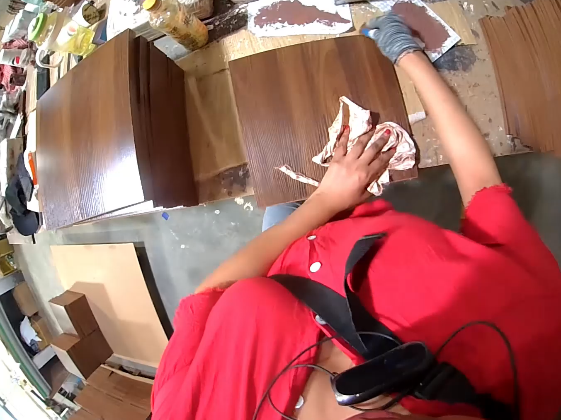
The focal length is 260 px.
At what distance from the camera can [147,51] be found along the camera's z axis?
0.348m

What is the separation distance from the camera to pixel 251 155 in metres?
0.498

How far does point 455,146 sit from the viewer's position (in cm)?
30.2

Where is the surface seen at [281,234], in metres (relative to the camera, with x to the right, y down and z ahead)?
(0.001, 0.040, 0.406)

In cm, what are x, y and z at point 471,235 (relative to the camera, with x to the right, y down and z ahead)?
(24.3, 3.5, 25.7)

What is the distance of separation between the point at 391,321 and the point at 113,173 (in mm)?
417

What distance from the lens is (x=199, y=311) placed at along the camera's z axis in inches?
11.11

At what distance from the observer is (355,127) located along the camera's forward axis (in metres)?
0.445

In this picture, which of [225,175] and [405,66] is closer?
[405,66]

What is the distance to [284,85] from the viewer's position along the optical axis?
46.5 centimetres

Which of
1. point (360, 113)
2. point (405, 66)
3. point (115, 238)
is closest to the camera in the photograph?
point (405, 66)

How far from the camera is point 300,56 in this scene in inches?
17.66

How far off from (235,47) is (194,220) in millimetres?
1213

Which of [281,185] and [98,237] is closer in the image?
[281,185]

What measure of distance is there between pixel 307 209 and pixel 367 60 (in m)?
0.333

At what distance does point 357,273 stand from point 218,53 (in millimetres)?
532

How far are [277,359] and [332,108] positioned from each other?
0.436 m

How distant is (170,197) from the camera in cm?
42.1

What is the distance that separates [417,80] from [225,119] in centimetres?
37.7

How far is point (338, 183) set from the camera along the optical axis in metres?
0.442

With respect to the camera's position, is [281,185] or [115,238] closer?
[281,185]

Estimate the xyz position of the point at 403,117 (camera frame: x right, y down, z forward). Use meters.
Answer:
(0.248, -0.185, 0.446)

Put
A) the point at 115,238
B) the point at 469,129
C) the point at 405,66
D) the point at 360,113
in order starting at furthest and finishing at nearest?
the point at 115,238, the point at 360,113, the point at 405,66, the point at 469,129
